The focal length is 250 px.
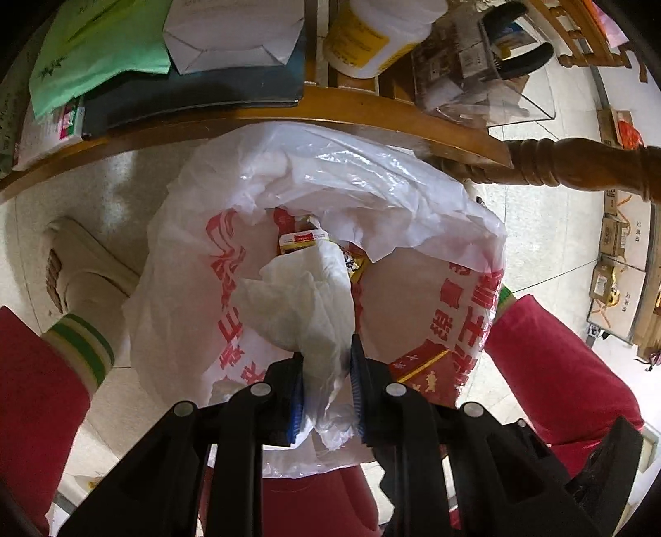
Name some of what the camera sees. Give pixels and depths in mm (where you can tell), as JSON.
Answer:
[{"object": "round wooden tabletop", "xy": [372, 113], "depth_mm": 151}, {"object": "yellow-labelled white plastic jar", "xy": [372, 37]}]

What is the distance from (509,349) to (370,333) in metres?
0.186

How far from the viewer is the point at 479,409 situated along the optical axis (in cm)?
6.0

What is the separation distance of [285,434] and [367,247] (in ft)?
0.717

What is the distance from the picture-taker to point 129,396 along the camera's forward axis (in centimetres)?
31.5

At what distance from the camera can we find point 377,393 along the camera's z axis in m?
0.077

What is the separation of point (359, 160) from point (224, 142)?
5.7 centimetres

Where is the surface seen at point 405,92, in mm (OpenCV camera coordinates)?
(60, -145, 152)

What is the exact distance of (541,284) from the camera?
0.609 meters

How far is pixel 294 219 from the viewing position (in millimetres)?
292

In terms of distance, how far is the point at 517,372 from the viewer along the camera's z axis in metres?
0.233

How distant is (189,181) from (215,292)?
79 mm

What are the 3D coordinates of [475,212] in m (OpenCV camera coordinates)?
(0.086, -0.038, 0.127)

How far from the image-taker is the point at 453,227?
0.555ft

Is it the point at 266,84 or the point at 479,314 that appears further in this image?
the point at 479,314

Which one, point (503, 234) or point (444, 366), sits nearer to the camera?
point (503, 234)

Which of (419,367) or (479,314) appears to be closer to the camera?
(479,314)

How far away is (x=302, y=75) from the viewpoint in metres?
0.116
